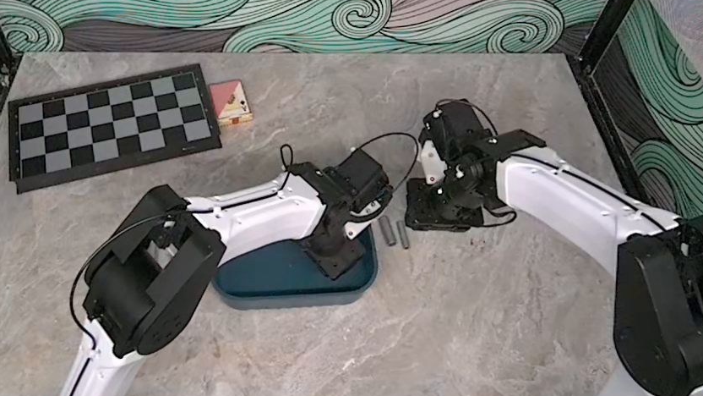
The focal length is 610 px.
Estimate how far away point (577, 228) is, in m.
0.56
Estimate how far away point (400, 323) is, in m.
0.89
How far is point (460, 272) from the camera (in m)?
0.94
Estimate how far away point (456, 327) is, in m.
0.89
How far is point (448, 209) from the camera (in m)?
0.80
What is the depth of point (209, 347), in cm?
87.1
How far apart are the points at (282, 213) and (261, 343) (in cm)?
33.0
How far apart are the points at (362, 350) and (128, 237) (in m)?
0.47
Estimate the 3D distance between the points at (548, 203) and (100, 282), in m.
0.43
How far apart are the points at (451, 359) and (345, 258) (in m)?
0.21
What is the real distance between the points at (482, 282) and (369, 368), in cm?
22.4
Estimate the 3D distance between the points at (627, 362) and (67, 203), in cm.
82.5
